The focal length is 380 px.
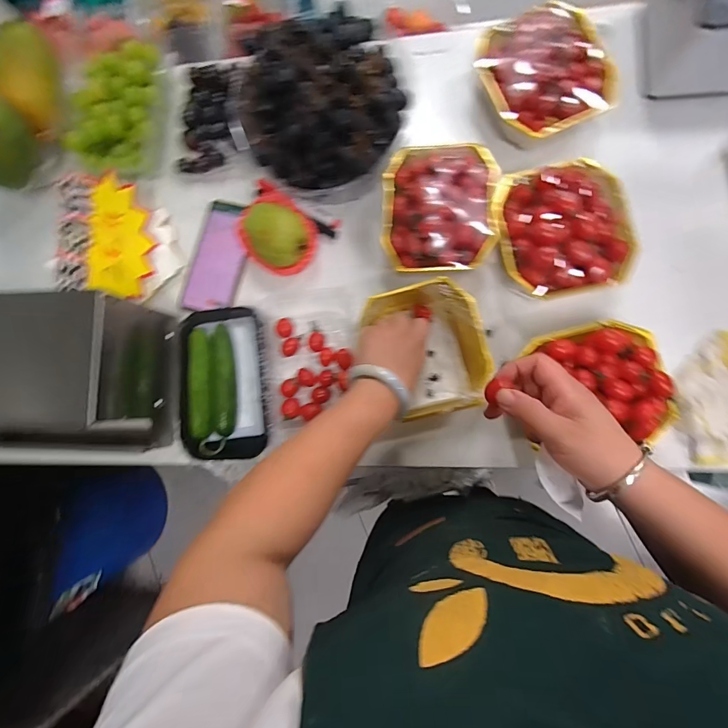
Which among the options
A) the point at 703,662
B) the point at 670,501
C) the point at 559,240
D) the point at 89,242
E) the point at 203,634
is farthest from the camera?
the point at 89,242

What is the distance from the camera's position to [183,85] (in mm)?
543

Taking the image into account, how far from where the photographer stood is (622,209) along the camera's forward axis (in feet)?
1.42

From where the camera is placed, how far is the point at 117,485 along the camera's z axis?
1093 mm

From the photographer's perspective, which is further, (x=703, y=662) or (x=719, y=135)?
(x=719, y=135)

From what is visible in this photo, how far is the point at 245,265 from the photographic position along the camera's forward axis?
1.746 ft

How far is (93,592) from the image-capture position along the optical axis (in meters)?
1.05

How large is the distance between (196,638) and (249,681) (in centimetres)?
3.7

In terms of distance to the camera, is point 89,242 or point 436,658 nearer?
point 436,658

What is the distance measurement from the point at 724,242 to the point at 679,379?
18.3cm

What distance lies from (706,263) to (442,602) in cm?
54.7

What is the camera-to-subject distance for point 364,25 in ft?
1.47

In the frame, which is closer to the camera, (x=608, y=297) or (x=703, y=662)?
(x=703, y=662)

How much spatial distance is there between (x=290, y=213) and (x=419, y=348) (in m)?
0.23

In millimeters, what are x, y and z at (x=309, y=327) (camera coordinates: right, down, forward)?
(-73, -49, 510)

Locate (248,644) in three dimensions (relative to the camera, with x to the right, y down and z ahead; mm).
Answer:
(-64, 156, 212)

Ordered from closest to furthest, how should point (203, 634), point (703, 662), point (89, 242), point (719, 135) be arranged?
point (703, 662), point (203, 634), point (719, 135), point (89, 242)

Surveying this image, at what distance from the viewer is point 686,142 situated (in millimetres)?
479

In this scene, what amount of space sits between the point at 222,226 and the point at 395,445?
385mm

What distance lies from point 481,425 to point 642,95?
462 millimetres

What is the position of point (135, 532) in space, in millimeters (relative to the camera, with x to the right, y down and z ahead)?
(-710, 525, 1187)

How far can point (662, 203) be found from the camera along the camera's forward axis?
507 mm

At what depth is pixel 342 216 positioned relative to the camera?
1.695 feet
